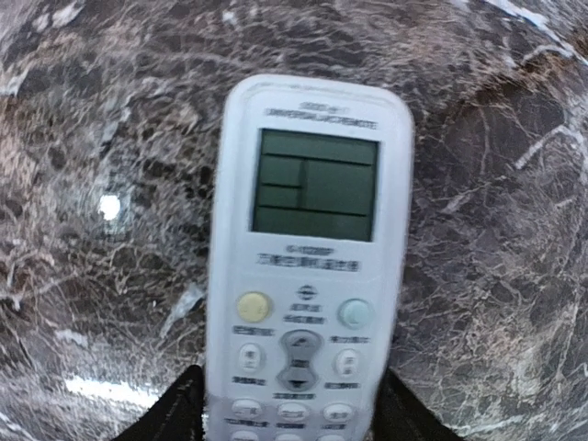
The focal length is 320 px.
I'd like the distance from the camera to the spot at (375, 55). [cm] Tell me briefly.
Around 9.5 cm.
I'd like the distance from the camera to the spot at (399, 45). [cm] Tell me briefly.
Around 9.5 cm.
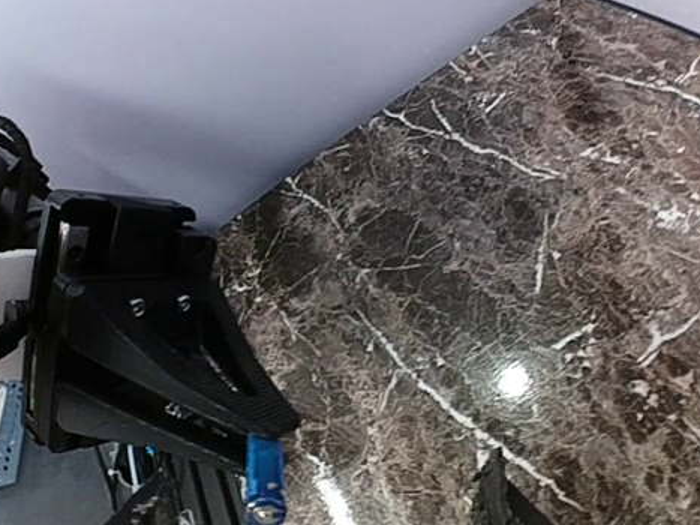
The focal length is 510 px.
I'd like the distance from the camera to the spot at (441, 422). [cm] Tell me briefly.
Around 39.6 cm.
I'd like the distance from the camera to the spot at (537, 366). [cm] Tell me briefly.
Around 38.5 cm.
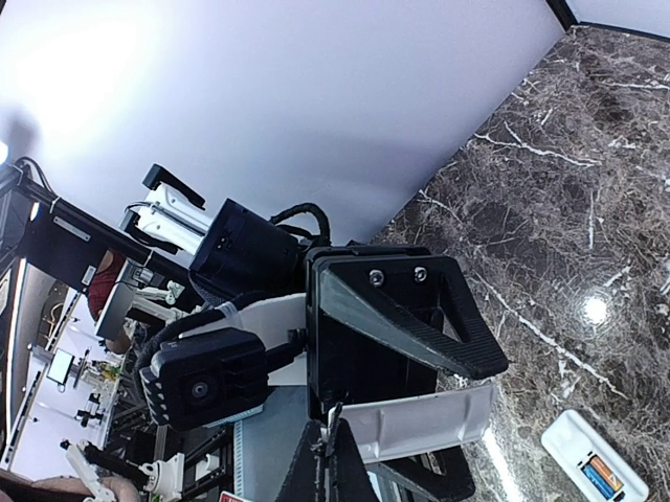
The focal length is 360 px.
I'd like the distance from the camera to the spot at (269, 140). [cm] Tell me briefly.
Around 64.8 cm.
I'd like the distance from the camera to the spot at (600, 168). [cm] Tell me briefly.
Around 38.1 cm.
